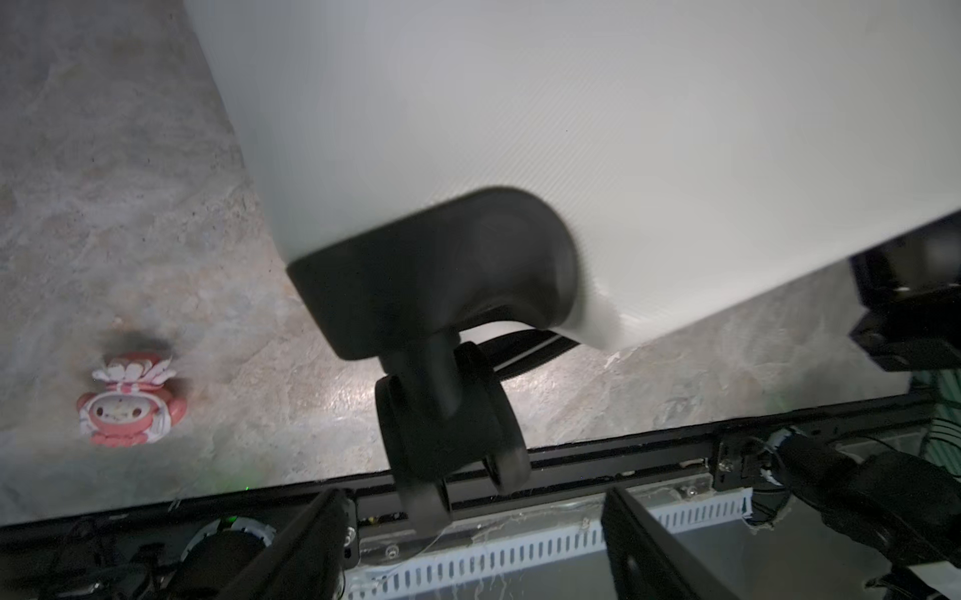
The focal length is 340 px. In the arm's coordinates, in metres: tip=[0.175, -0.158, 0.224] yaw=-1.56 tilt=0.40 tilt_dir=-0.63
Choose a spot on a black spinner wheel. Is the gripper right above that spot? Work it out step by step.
Black spinner wheel: pixel (447, 441)
Where the gripper would land: (468, 472)
Gap right in the picture ≈ -0.007 m
Gap up in the picture ≈ 0.010 m
Picture right, in the arm's axes = (cos(yaw), sin(yaw)) = (cos(-1.56), sin(-1.56)) = (0.011, -1.000)
Picture up, in the arm's axes = (-sin(yaw), cos(yaw)) = (1.000, 0.011)
Move = gap right × picture right + gap up × picture up = -0.007 × (0.011, -1.000) + 0.010 × (1.000, 0.011) = (0.010, 0.007) m
Goal = tip + move = (0.175, -0.158) + (0.010, 0.007) = (0.185, -0.151) m
Length of the move = √(0.010² + 0.007²) = 0.012 m
Lined up (within 0.02 m)? 0.012 < 0.02, so yes
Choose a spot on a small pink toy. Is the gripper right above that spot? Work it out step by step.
Small pink toy: pixel (126, 410)
Where the gripper would land: (468, 472)
Gap right in the picture ≈ -0.196 m
Gap up in the picture ≈ -0.036 m (as if seen from straight overhead; perspective puts the point's pixel above the landing spot)
Picture right, in the arm's axes = (cos(yaw), sin(yaw)) = (cos(-1.56), sin(-1.56)) = (0.011, -1.000)
Picture up, in the arm's axes = (-sin(yaw), cos(yaw)) = (1.000, 0.011)
Move = gap right × picture right + gap up × picture up = -0.196 × (0.011, -1.000) + (-0.036) × (1.000, 0.011) = (-0.038, 0.196) m
Goal = tip + move = (0.175, -0.158) + (-0.038, 0.196) = (0.137, 0.038) m
Length of the move = √((-0.038)² + 0.196²) = 0.200 m
Lined up (within 0.02 m)? 0.200 ≥ 0.02, so no
